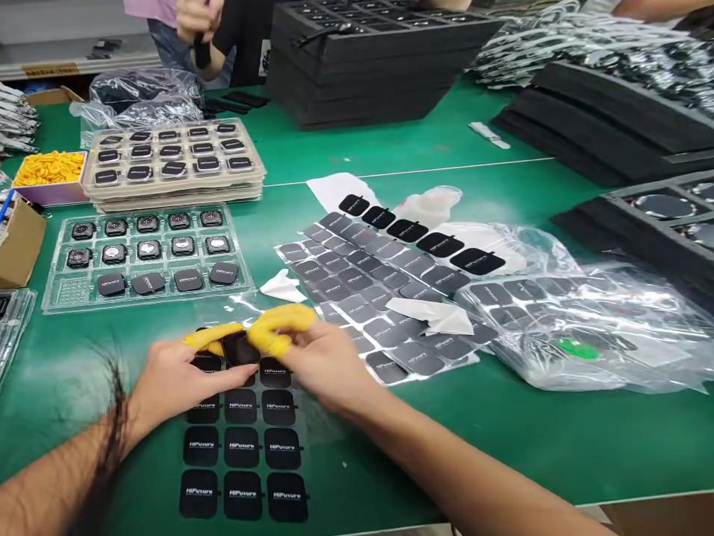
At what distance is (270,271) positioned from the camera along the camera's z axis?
350mm

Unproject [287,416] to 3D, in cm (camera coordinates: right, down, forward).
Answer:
(-6.4, 21.7, 26.3)

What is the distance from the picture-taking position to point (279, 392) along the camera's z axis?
271 mm

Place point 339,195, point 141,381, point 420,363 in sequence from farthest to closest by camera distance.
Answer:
point 339,195
point 420,363
point 141,381

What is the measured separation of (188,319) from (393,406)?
233mm

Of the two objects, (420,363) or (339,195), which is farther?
(339,195)

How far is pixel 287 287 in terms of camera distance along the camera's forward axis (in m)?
0.35

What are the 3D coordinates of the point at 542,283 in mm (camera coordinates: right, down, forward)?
(216, 29, 505)

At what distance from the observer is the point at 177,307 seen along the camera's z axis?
26.0cm

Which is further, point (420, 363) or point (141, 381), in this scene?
point (420, 363)

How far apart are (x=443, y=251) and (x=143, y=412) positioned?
448 millimetres

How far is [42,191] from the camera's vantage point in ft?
0.68

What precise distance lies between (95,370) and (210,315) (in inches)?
6.78

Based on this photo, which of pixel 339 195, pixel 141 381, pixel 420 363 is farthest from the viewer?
pixel 339 195

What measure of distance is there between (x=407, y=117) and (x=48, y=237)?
873 mm

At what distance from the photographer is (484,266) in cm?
43.7

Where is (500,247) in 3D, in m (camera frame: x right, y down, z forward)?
(0.185, -0.038, 0.529)

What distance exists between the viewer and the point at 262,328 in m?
0.21

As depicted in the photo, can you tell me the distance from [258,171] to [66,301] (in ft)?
1.32

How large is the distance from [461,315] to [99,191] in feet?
1.83

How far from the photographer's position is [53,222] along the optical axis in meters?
0.23

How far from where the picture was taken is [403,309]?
0.41m
